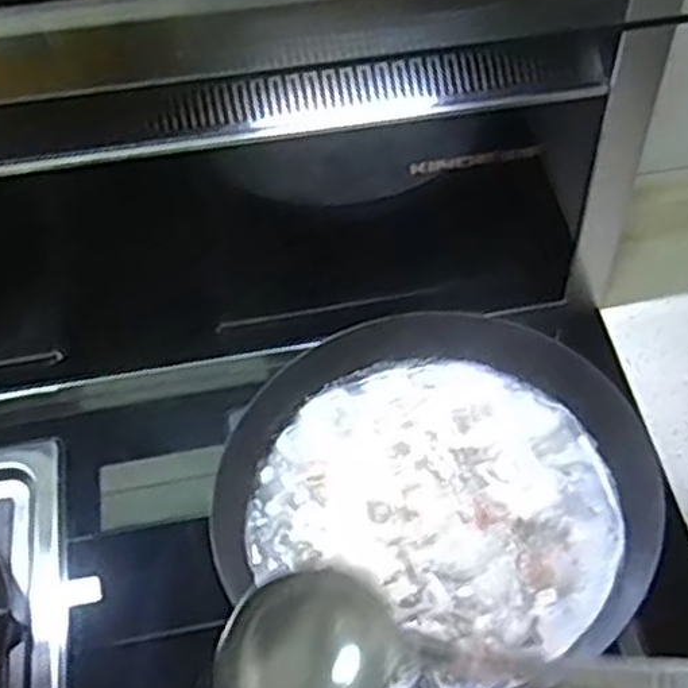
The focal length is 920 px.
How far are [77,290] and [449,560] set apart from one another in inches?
18.95

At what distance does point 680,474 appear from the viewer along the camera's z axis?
79.2 centimetres

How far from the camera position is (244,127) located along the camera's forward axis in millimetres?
679

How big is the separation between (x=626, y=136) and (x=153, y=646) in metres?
0.57

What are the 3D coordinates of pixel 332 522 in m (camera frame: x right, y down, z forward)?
(-0.007, 0.136, 0.697)

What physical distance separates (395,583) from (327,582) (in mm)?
214

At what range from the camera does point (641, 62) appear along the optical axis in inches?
27.17

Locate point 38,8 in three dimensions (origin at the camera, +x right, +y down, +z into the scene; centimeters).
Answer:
(-16.3, -18.0, 52.2)

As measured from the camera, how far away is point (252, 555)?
0.69 meters

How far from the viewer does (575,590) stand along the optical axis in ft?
2.12

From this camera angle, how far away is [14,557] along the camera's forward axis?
798mm

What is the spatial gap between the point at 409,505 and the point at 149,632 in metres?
0.25

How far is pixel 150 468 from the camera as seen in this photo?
0.88 m

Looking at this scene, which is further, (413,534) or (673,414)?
(673,414)

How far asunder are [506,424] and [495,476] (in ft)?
0.16

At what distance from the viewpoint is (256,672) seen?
451mm

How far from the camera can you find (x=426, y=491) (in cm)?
70.3

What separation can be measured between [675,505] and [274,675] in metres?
0.46

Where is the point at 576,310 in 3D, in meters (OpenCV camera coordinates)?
(0.233, -0.032, 0.900)
